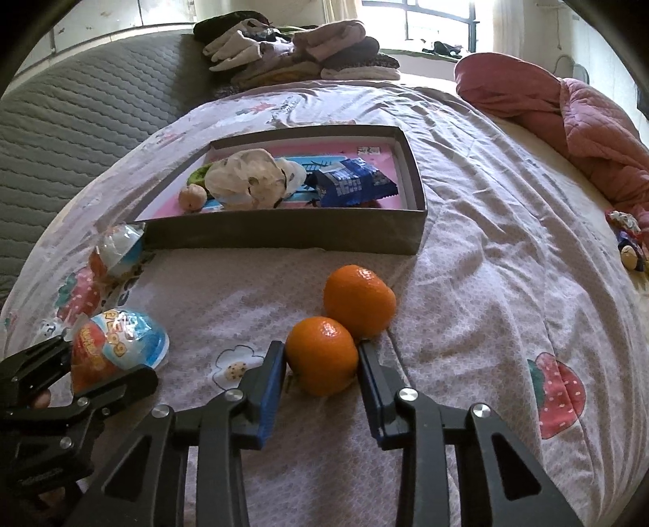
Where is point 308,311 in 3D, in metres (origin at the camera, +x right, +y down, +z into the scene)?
(-0.008, 0.016, 0.150)

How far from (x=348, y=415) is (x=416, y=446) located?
63 millimetres

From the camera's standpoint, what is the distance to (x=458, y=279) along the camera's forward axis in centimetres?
15.0

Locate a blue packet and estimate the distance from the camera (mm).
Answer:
(349,183), 185 mm

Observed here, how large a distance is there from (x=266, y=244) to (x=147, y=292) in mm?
112

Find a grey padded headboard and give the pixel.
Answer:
(73, 122)

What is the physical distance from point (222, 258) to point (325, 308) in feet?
0.311

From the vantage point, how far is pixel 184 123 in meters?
0.582

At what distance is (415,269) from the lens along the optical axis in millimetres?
161

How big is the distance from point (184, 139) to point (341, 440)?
0.639 meters

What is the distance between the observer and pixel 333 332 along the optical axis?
0.351ft

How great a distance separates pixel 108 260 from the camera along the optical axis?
0.517 ft

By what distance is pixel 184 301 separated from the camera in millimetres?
162

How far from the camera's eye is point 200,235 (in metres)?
0.191

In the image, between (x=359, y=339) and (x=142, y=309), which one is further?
(x=142, y=309)

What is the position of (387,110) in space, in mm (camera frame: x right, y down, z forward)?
(140, -370, 422)

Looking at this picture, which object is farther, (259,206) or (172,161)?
(172,161)

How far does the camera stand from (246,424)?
0.068 meters
